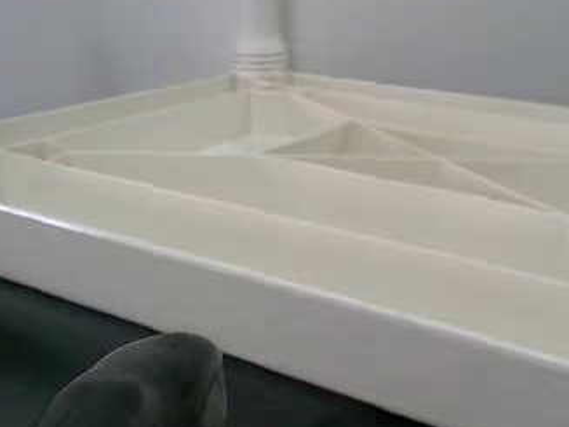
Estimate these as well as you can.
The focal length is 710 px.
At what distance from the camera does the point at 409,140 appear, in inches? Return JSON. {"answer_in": 18.2}
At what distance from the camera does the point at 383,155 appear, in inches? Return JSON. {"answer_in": 16.7}
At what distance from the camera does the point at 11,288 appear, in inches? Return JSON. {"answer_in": 12.9}
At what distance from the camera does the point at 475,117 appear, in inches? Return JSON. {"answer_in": 20.2}
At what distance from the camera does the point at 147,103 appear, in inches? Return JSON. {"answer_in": 21.5}
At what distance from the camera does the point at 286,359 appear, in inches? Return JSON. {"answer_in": 10.2}
